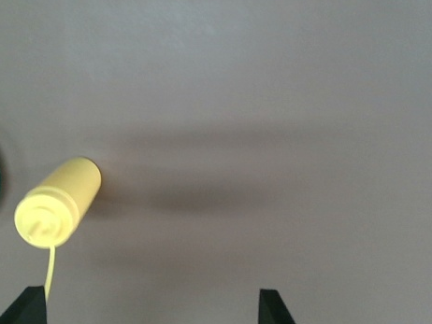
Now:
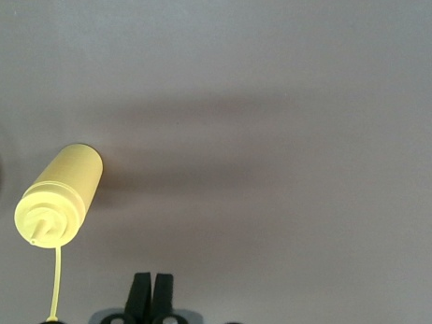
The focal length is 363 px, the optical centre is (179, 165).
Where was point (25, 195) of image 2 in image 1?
[25, 198]
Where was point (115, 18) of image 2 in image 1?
[118, 46]
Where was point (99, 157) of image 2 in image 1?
[98, 170]
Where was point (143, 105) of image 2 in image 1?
[140, 125]
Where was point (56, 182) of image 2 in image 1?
[54, 188]
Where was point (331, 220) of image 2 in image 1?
[315, 240]
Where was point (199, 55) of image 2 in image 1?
[192, 81]
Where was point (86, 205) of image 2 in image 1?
[80, 211]
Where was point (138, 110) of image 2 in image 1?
[136, 129]
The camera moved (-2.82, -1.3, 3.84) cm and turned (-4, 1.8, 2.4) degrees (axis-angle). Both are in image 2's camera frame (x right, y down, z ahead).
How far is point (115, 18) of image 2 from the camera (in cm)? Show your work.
Same point in image 1: (118, 46)
Lens distortion: small
With the camera's turn undone = (118, 46) rotated by (4, -1.8, -2.4) degrees = (99, 19)
Shift in x = 99 - 115 = -16 px
Pixels from centre = 99 - 179 = -80 px
Depth = (focal length × move right - pixels from centre × move ahead) / shift = (363 × (-2.82) - (-80) × 3.84) / (-16) = (-1023.66 - (-307.2)) / (-16) = -716.46 / (-16) = 44.8 cm
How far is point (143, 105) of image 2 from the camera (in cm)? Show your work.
Same point in image 1: (140, 125)
Lens distortion: small
With the camera's turn undone = (140, 125) rotated by (4, -1.8, -2.4) degrees = (126, 101)
Shift in x = 126 - 143 = -17 px
Pixels from centre = 126 - 179 = -53 px
Depth = (focal length × move right - pixels from centre × move ahead) / shift = (363 × (-2.82) - (-53) × 3.84) / (-17) = (-1023.66 - (-203.52)) / (-17) = -820.14 / (-17) = 48.2 cm
